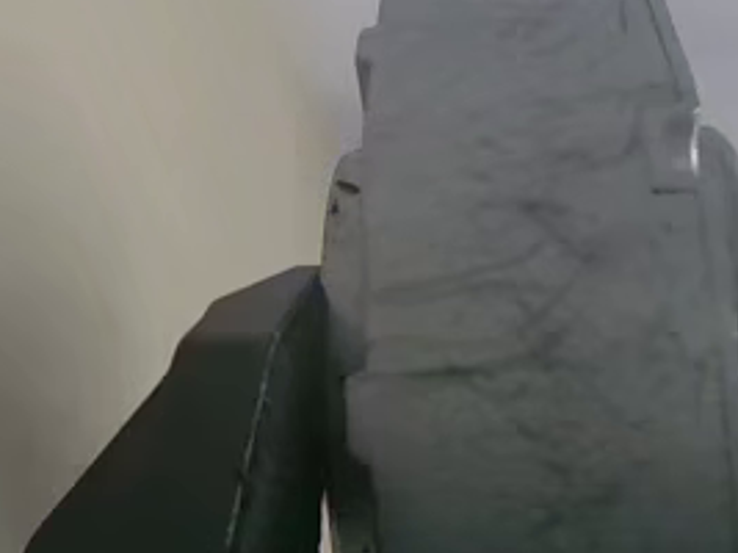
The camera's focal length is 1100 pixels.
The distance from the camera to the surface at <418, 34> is 103 millimetres.
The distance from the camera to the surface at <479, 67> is 99 millimetres.
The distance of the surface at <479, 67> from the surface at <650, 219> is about 24 millimetres.
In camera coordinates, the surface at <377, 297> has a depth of 85 millimetres.
